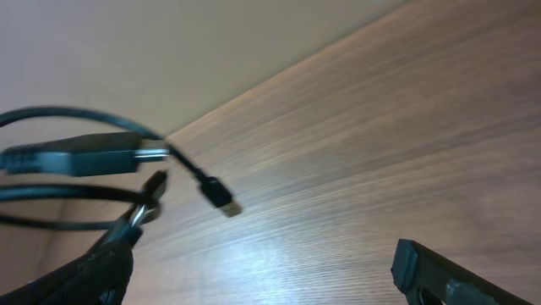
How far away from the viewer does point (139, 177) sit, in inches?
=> 24.7 inches
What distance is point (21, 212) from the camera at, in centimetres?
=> 76.6 centimetres
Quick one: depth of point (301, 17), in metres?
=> 0.403 metres
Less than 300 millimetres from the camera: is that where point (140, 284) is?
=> no
